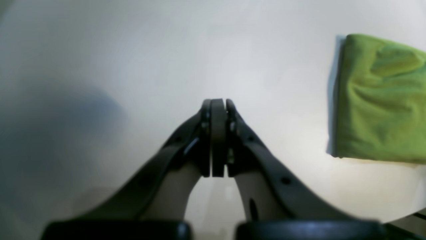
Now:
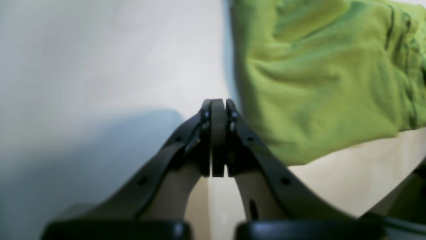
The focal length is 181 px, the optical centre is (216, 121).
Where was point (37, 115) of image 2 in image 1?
[224, 90]
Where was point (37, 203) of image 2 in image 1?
hidden
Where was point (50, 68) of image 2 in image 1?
[234, 67]
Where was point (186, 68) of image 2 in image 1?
[305, 80]
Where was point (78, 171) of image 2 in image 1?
hidden
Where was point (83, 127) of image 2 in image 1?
[243, 102]
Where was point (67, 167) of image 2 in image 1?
hidden
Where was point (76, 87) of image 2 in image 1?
[244, 80]
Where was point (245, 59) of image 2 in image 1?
[347, 82]
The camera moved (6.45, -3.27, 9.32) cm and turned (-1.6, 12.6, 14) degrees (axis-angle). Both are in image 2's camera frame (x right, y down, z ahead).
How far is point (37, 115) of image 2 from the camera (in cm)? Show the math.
Match in image 1: (224, 90)
Lens distortion: small
Without the rotation = (224, 90) rotated by (1.6, -12.6, -14) degrees = (176, 88)
Parallax in x = 176 - 37 = 139 px
Pixels from centre = 176 - 216 = -40 px
Depth = (focal length * move right - pixels from centre * move ahead) / parallax = (181 * 6.45 - (-40) * 9.32) / 139 = (1167.45 - (-372.8)) / 139 = 1540.25 / 139 = 11.1 cm
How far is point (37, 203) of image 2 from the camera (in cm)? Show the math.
Match in image 1: hidden, so can't triangulate
Depth by eye ~ 10.7 cm
